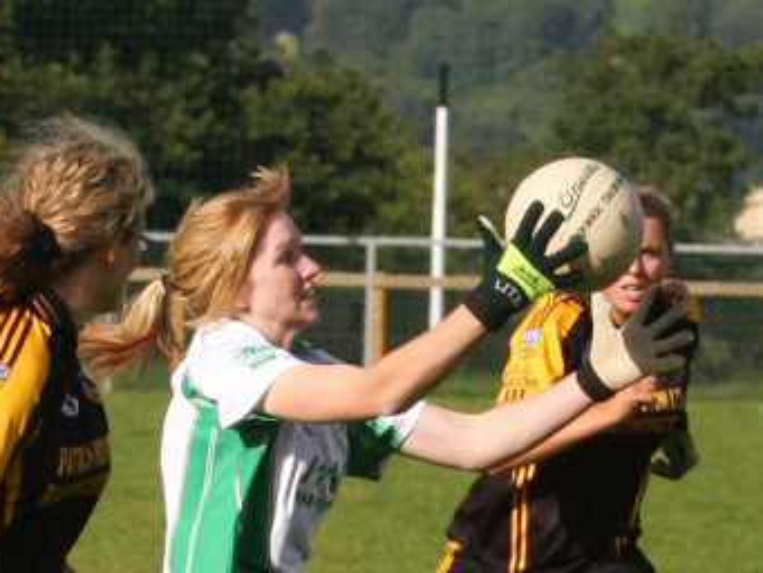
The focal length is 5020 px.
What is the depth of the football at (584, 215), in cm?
932.0
